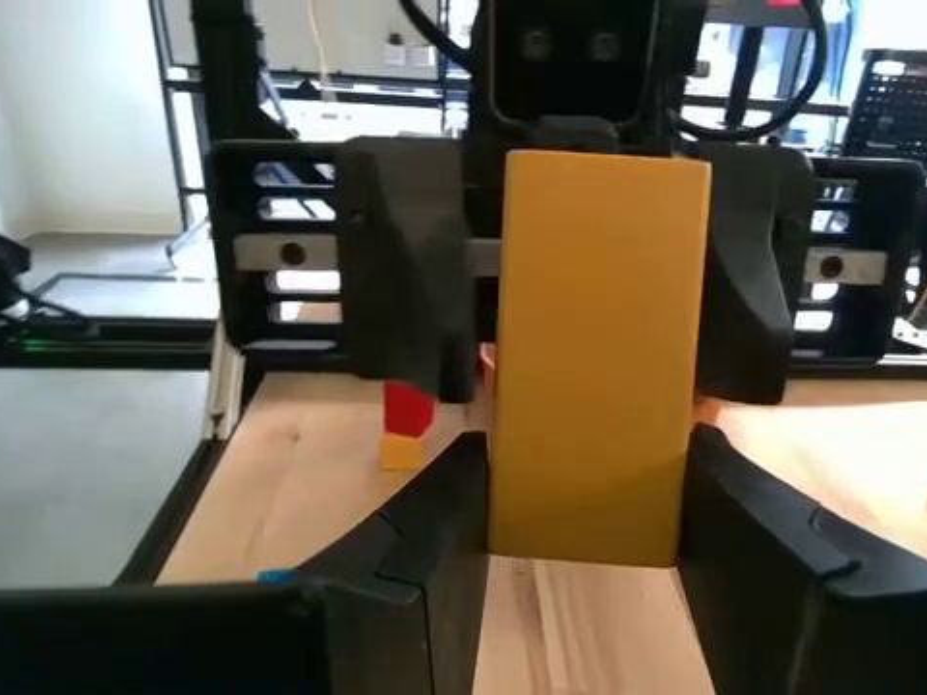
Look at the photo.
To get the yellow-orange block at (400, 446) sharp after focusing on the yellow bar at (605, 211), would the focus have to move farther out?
Yes.
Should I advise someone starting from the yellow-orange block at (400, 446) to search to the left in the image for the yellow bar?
No.
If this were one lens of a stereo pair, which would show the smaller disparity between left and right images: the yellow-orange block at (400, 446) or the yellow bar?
The yellow-orange block.
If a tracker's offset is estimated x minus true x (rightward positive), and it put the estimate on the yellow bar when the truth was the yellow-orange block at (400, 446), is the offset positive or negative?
Positive.
